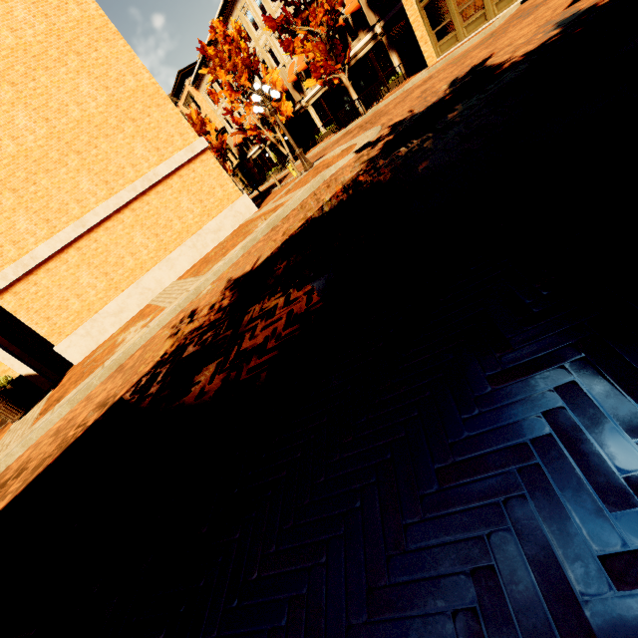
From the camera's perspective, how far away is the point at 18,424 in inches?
331

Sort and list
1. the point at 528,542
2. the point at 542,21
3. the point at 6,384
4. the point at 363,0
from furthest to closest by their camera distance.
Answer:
the point at 363,0
the point at 6,384
the point at 542,21
the point at 528,542

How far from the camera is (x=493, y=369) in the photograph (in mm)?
1431

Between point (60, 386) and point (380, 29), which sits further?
point (380, 29)

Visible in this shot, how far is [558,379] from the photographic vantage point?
48.5 inches

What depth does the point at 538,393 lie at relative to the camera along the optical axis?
124cm

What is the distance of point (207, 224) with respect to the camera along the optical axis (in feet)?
43.8

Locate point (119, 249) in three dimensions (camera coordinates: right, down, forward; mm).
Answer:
(-7382, -2559, 11781)

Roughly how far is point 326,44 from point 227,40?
394 inches

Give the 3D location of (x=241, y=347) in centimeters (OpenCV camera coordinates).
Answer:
(-83, 31, 345)

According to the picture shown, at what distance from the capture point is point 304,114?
31.4m

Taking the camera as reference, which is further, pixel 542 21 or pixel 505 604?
pixel 542 21

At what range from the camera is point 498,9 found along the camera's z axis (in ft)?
48.0

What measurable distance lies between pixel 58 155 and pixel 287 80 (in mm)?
24493

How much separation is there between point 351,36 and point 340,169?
864 inches

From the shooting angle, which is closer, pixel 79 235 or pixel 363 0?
pixel 79 235

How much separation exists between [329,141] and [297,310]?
77.1 ft

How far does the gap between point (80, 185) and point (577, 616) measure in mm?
14598

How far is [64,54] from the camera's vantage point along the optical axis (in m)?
10.6

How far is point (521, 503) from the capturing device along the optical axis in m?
1.01

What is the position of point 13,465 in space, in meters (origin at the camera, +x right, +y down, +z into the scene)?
(-5.55, 2.65, 5.79)

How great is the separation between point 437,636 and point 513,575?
278 mm

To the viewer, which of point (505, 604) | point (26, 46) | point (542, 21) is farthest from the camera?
point (26, 46)
